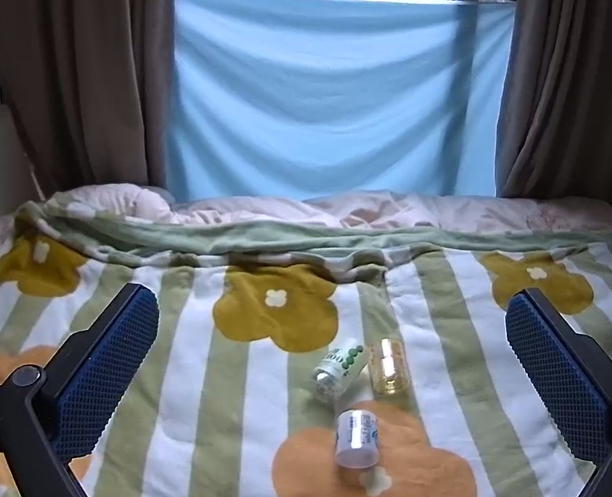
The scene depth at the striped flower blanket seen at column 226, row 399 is 25.1 inches.
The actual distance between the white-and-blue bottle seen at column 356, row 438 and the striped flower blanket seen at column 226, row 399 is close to 8.7 inches.
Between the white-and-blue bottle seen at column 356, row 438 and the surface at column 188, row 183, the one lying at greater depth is the surface at column 188, row 183.
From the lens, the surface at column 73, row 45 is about 34.5 inches away.
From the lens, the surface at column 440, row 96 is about 46.6 inches away.
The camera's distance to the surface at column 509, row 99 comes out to 42.2 inches.
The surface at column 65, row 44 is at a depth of 34.3 inches.
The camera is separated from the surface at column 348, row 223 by 40.8 inches.
